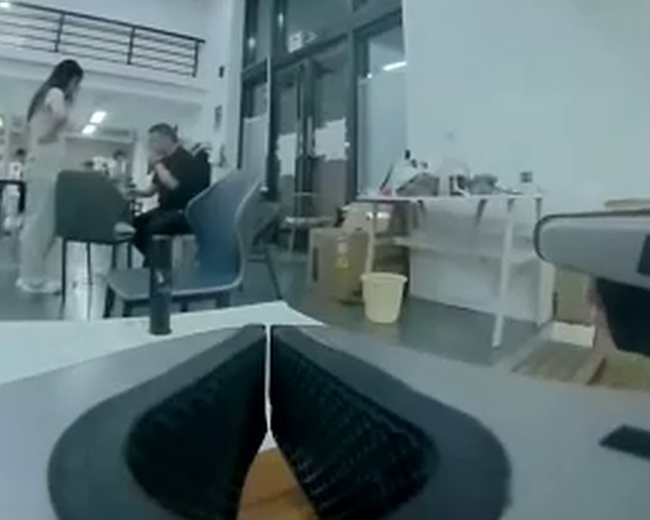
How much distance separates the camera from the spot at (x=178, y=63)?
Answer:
roughly 215.2 inches
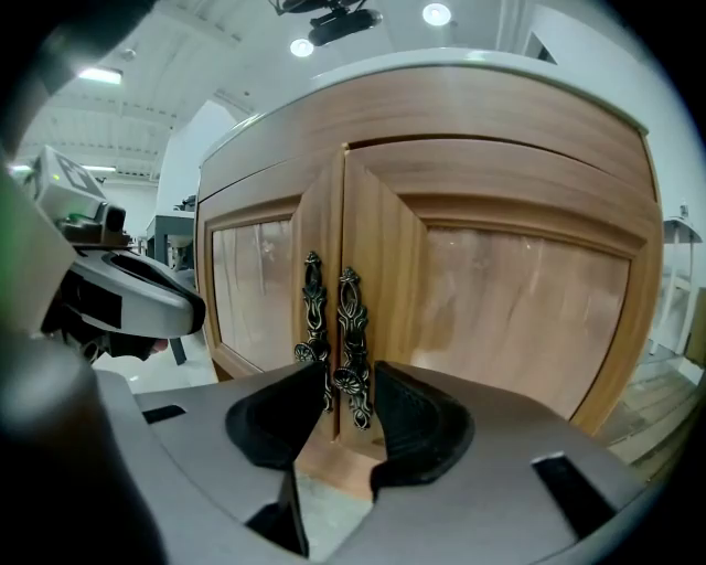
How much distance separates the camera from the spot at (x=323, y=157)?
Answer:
roughly 4.0 inches
